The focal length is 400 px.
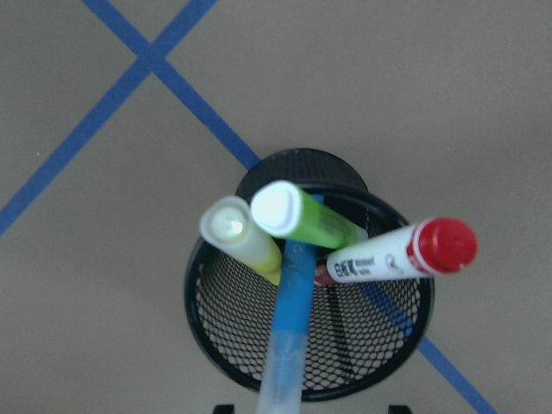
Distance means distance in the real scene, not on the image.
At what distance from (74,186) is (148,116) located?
6.3cm

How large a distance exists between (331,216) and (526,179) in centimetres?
15.2

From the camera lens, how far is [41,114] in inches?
8.71

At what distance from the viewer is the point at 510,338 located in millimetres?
250

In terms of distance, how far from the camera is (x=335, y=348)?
209 millimetres

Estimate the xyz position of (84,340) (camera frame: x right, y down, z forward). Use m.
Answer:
(-0.127, 0.090, 0.264)

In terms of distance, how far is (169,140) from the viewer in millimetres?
223

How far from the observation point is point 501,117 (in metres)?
0.21

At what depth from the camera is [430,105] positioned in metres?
0.21

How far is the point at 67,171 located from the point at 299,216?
17.6 cm

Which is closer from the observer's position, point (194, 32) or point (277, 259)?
point (277, 259)

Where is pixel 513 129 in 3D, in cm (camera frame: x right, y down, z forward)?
(12.7, -4.1, 21.3)

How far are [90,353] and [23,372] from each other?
0.05m

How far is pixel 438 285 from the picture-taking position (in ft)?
0.79

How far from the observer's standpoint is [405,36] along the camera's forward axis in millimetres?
202

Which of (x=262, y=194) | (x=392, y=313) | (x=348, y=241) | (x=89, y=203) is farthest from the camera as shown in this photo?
(x=89, y=203)

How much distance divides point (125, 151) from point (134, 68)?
0.149 feet

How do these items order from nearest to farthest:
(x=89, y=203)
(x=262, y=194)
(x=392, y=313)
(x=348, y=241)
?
1. (x=262, y=194)
2. (x=348, y=241)
3. (x=392, y=313)
4. (x=89, y=203)

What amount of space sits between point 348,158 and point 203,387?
18.3 cm

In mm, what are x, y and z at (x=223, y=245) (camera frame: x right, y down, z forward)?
(-15, 12, 117)

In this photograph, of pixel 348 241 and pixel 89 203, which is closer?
pixel 348 241

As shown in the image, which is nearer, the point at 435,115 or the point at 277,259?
the point at 277,259

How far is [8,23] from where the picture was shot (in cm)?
20.8
